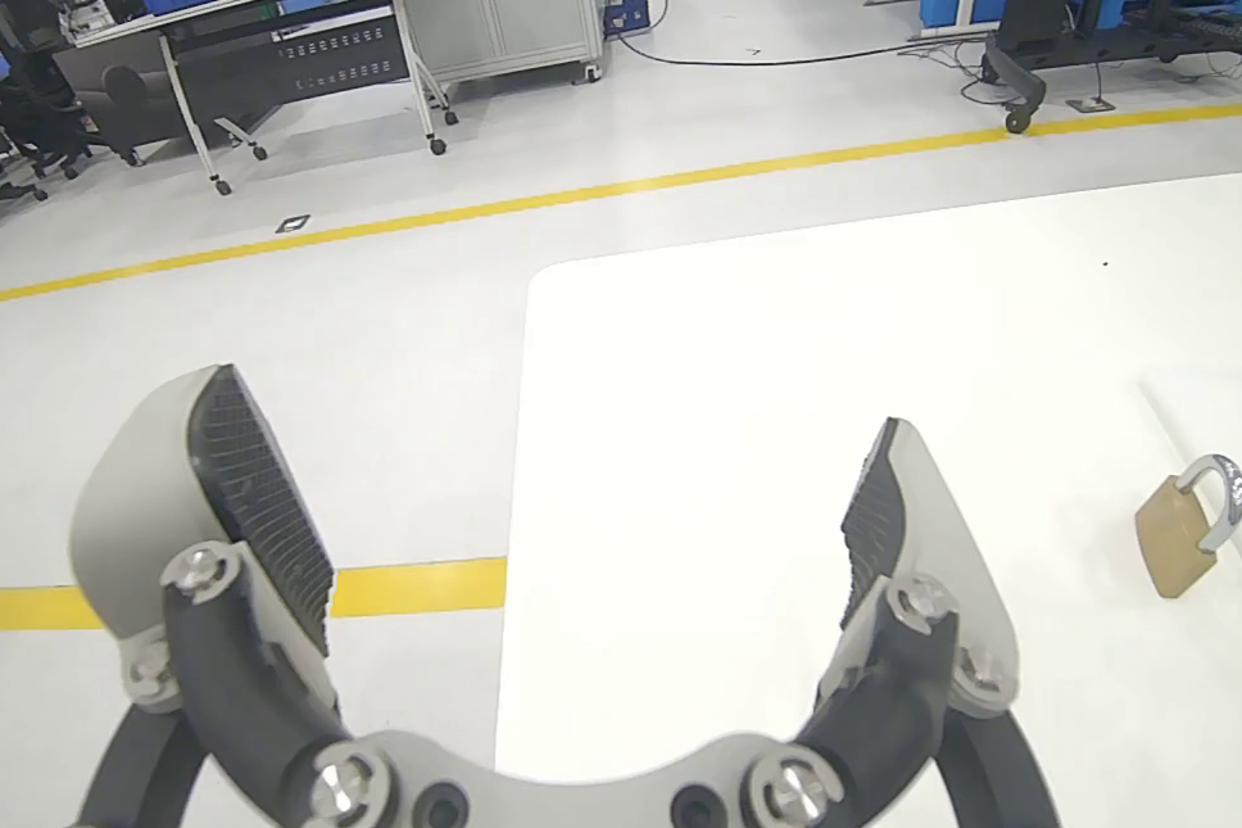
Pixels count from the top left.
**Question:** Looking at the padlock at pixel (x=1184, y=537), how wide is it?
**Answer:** Maybe 0.034 metres.

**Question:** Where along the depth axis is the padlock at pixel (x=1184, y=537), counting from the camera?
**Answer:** 0.248 metres or so.

